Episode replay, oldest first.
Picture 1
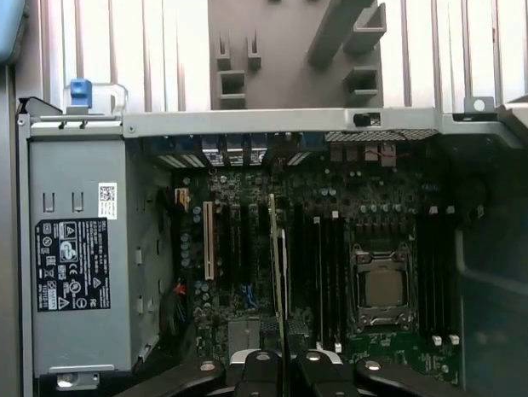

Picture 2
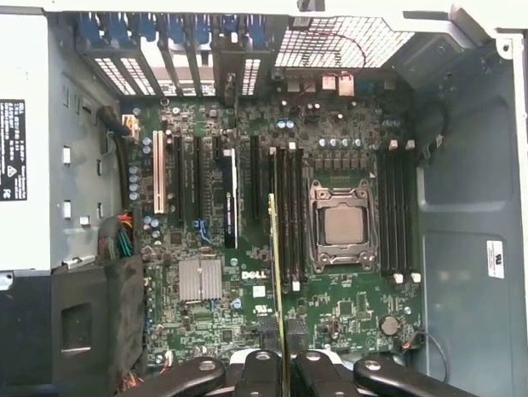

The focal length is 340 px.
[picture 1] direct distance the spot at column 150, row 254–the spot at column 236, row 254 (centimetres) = 11.1
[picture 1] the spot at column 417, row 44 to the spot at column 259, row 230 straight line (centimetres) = 30.5
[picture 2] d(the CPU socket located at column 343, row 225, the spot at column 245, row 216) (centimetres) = 10.9
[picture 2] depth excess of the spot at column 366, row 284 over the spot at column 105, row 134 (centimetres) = 6.4
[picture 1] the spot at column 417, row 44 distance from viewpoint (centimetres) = 42.5
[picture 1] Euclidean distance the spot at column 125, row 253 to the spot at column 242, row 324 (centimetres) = 19.0
